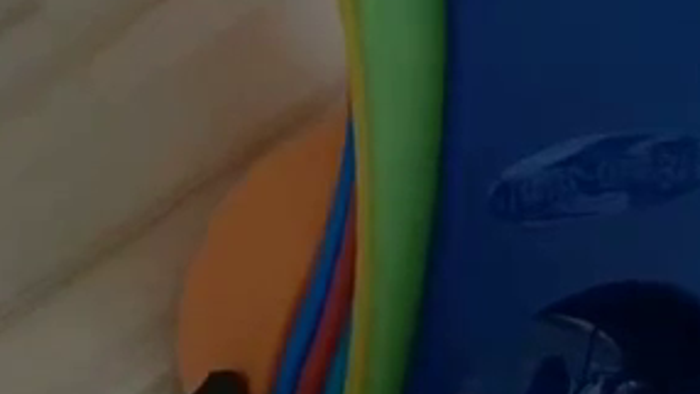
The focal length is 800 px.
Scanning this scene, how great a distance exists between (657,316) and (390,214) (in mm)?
44

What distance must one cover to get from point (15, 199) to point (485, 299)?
3.08 inches

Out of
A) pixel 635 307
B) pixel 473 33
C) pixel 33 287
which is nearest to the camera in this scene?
pixel 473 33

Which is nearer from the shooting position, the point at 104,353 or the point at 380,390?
the point at 380,390

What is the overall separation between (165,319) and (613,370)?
0.075 m

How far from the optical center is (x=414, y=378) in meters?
0.089

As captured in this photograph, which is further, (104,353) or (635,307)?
(104,353)

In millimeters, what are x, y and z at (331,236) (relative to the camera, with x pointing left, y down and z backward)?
(2, 5, -97)

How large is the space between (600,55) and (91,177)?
0.081 m

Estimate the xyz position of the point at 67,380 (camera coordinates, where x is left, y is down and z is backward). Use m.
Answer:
(0.050, 0.032, -0.133)

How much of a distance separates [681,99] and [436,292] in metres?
0.036

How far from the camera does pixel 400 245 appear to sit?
0.283 ft

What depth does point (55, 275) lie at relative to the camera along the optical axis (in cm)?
13.0

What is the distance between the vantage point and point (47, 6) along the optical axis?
12.3cm

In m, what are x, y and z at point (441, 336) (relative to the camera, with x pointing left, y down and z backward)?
(-0.010, 0.016, -0.089)

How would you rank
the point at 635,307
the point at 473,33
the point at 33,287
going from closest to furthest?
the point at 473,33, the point at 635,307, the point at 33,287

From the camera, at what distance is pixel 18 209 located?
0.411ft

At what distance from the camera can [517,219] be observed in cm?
9.1

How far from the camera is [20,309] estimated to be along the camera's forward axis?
12.8 centimetres

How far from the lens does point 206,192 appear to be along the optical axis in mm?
141

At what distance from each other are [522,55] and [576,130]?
11 millimetres

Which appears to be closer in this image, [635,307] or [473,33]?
[473,33]

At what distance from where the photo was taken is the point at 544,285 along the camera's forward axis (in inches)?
3.71
